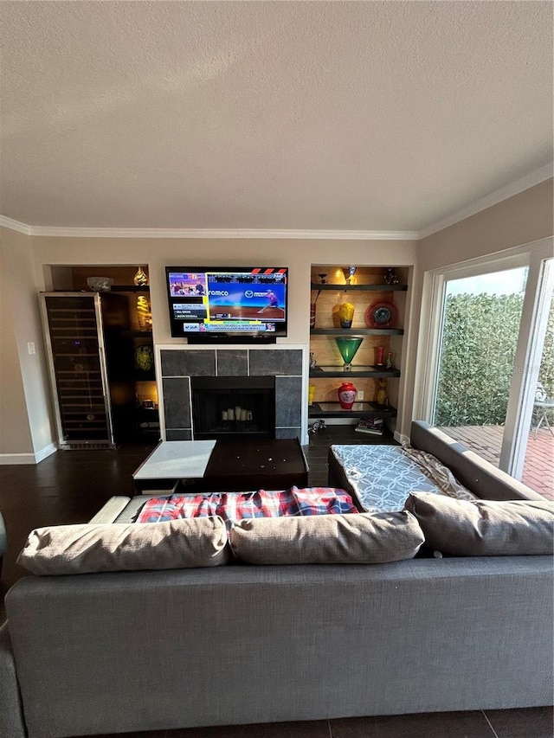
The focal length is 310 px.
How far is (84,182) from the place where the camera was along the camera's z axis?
2.14 meters

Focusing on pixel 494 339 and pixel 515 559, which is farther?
pixel 494 339

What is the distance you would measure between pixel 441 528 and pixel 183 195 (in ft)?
8.67

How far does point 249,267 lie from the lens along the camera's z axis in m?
3.33

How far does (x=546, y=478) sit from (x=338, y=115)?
2.62 metres

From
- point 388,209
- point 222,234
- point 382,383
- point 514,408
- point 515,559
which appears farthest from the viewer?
point 382,383

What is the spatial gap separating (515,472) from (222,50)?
294 cm

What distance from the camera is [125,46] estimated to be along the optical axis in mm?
1057

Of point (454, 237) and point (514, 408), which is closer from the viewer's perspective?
point (514, 408)

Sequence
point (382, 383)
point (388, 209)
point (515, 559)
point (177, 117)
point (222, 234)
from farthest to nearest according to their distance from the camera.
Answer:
point (382, 383) → point (222, 234) → point (388, 209) → point (177, 117) → point (515, 559)

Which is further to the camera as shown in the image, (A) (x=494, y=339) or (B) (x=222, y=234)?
(B) (x=222, y=234)

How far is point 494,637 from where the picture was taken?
1069mm

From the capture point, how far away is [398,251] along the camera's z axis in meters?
3.55

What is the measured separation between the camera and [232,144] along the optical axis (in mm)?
1660

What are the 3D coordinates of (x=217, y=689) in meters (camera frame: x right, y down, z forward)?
(-0.21, 1.11, 1.07)

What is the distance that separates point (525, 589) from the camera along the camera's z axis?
104 cm

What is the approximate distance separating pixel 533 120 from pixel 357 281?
8.53 feet

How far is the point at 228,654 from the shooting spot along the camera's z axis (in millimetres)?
1041

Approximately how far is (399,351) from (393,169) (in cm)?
238

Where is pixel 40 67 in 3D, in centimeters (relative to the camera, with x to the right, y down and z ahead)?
(-88, -111, 114)

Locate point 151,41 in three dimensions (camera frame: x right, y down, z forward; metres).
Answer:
(-0.42, -1.10, 1.04)

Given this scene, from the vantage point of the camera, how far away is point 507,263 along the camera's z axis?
235 cm

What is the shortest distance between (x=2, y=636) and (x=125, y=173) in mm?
2358
